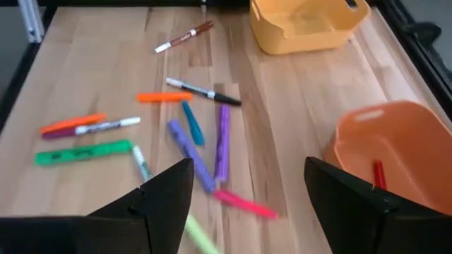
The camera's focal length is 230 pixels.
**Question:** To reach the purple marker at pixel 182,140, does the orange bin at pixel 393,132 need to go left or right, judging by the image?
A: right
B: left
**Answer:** B

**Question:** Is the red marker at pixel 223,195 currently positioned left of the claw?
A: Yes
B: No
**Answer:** A

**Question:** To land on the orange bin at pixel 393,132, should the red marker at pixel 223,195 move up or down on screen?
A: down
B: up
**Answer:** B

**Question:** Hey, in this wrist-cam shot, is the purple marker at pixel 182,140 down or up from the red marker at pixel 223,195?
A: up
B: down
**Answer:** A

